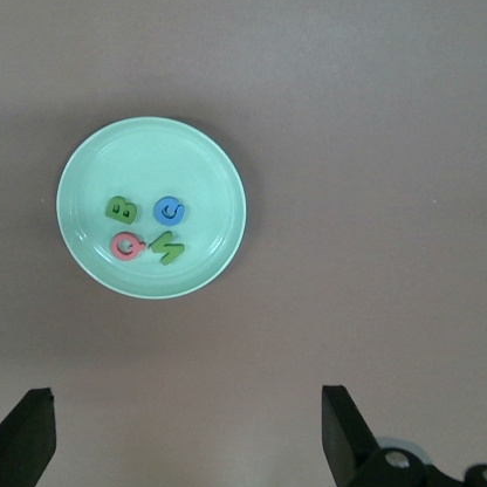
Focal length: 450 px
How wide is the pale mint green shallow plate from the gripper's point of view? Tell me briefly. Around 19.8 centimetres, I'd say.
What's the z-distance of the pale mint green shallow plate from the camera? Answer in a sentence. The pale mint green shallow plate sits about 47.8 centimetres away.
